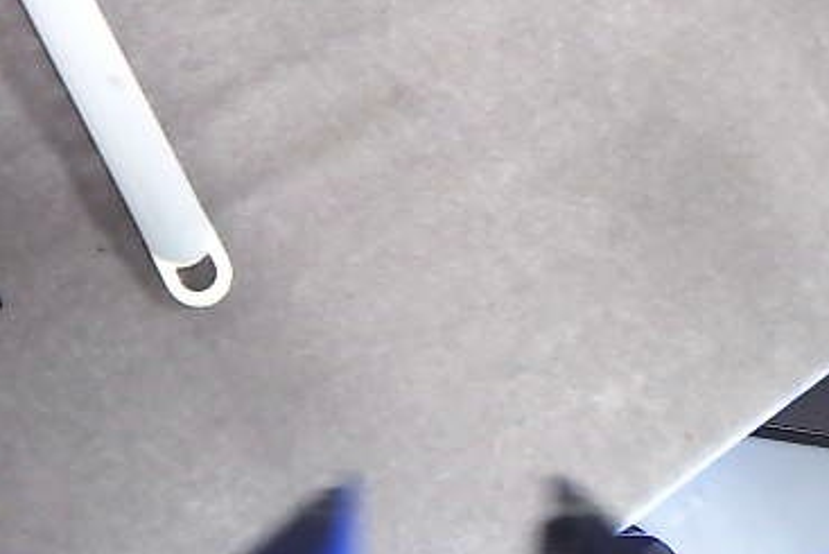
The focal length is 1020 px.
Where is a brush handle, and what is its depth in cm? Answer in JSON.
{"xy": [71, 46], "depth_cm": 29.3}
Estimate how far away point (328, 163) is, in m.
0.32
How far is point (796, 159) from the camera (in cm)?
37.3
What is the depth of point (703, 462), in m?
0.33
